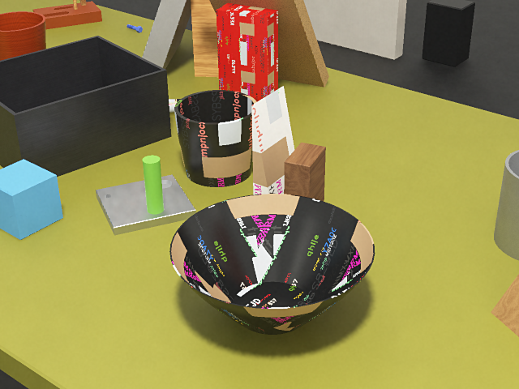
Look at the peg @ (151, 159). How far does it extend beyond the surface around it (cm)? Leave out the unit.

6

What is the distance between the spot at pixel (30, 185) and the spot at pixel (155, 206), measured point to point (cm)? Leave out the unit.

12

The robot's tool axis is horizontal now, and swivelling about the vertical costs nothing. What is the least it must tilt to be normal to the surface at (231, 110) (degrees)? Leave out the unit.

4

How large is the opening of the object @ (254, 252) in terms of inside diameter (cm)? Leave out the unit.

17

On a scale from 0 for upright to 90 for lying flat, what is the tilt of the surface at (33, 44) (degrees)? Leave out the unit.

7

